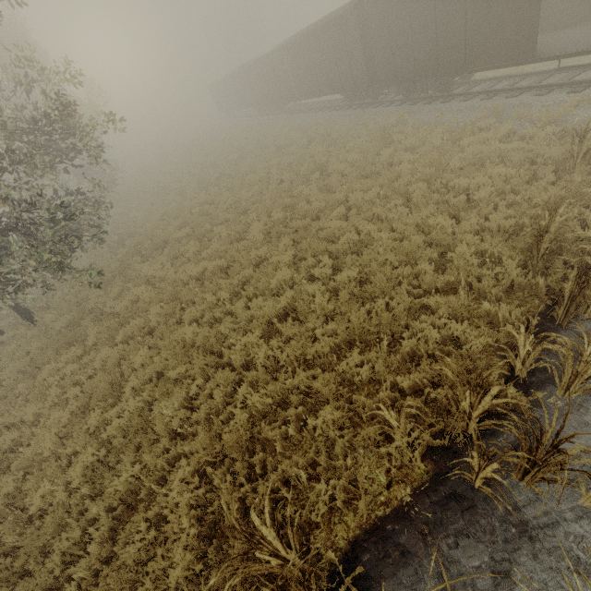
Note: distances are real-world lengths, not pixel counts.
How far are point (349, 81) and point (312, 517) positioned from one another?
833 inches

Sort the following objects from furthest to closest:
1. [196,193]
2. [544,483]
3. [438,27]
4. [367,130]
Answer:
[196,193]
[367,130]
[438,27]
[544,483]

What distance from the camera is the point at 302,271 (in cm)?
822

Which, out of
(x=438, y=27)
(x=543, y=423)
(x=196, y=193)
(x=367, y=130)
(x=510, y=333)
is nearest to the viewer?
(x=543, y=423)

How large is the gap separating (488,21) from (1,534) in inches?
751

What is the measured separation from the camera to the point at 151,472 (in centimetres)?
553

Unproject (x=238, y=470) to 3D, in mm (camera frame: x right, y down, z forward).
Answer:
(-921, 2838, 4793)

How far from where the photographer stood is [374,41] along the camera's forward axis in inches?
578

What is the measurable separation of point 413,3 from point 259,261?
12536mm

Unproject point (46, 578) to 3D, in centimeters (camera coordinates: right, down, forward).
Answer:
(-374, 426, 445)

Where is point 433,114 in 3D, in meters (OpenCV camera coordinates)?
(6.30, -8.23, 13.48)

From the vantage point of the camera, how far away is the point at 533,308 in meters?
5.35

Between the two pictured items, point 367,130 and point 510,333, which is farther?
point 367,130

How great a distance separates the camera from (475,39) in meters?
10.9

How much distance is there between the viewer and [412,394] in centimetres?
499

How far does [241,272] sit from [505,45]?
1195 centimetres

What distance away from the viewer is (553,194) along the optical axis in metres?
6.52

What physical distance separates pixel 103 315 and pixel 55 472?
580cm

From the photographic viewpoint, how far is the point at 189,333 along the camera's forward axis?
761cm

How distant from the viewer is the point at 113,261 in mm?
14945

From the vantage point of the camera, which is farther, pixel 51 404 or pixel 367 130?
pixel 367 130

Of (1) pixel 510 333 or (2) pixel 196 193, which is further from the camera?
(2) pixel 196 193
